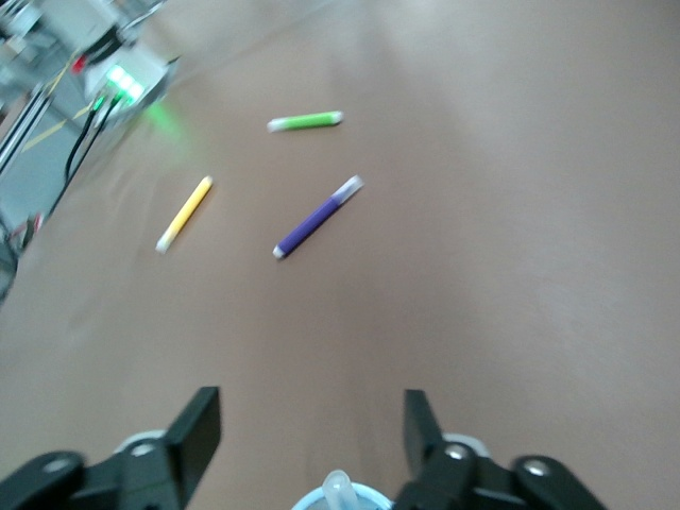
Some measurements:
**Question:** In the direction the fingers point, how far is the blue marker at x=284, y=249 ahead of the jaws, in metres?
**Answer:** Looks like 0.323 metres.

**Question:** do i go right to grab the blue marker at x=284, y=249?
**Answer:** No.

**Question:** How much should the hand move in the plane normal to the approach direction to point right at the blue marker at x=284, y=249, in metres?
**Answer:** Move the gripper 0.054 metres to the left and 0.031 metres up.

